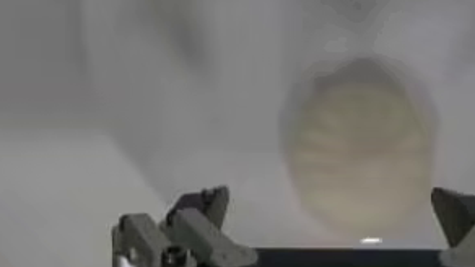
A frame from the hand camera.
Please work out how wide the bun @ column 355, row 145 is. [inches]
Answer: ~3.5 inches
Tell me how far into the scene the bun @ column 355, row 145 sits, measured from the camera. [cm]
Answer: ~31.1 centimetres
